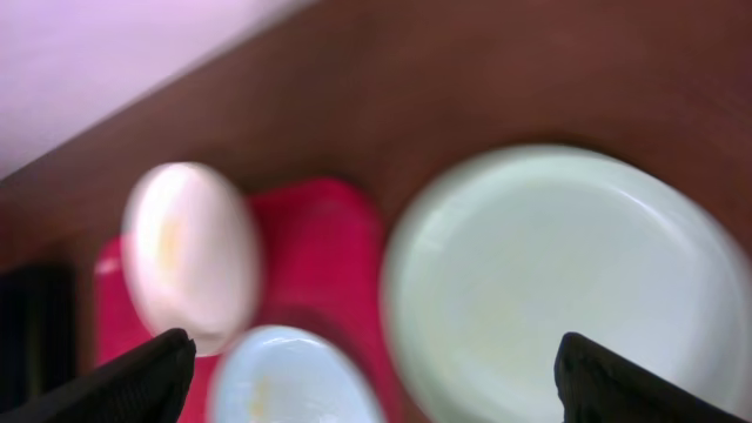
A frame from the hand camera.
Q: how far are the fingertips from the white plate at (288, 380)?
approx 26.5cm

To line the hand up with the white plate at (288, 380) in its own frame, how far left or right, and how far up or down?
7.3cm left, then 19.6cm down

